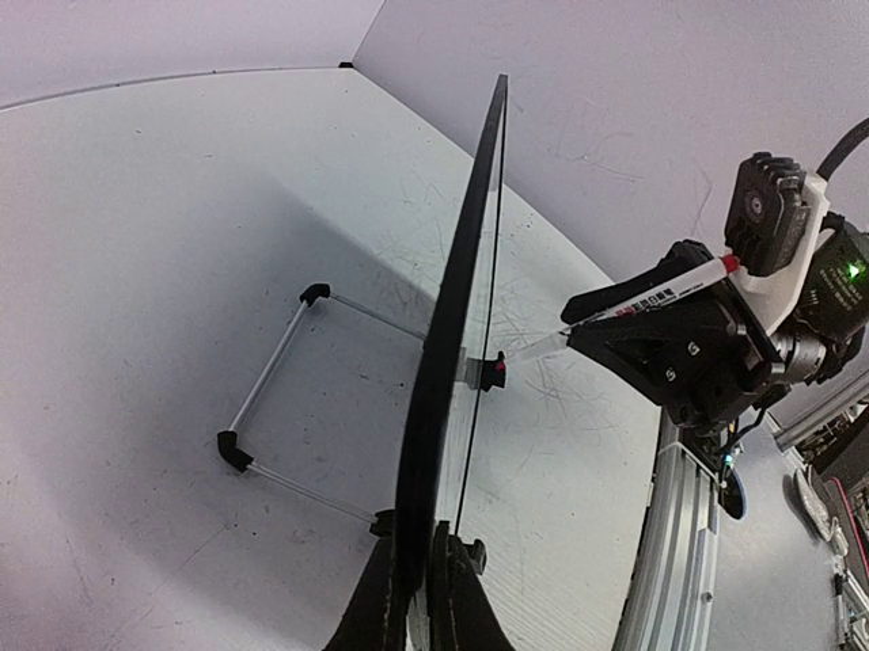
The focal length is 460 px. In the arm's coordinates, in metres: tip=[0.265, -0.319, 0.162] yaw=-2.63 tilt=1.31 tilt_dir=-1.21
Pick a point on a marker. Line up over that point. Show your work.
Marker: pixel (716, 270)
Spot straight below the gripper: (272, 624)
Error right in the image ≈ 0.123 m
Error up in the image ≈ 0.118 m
Image right, in the arm's axes = (cos(yaw), sin(yaw)) = (cos(-2.63), sin(-2.63)) = (-0.872, -0.490)
Image up, in the arm's axes = (-sin(yaw), cos(yaw)) = (0.490, -0.872)
Move = error right × image right + error up × image up = 0.123 × (-0.872, -0.490) + 0.118 × (0.490, -0.872) = (-0.049, -0.163) m
New position = tip + move = (0.265, -0.319) + (-0.049, -0.163) = (0.216, -0.482) m
Distance to move = √((-0.049)² + (-0.163)²) = 0.170 m
Lined up before the move (within 0.02 m)? 0.170 ≥ 0.02, so no
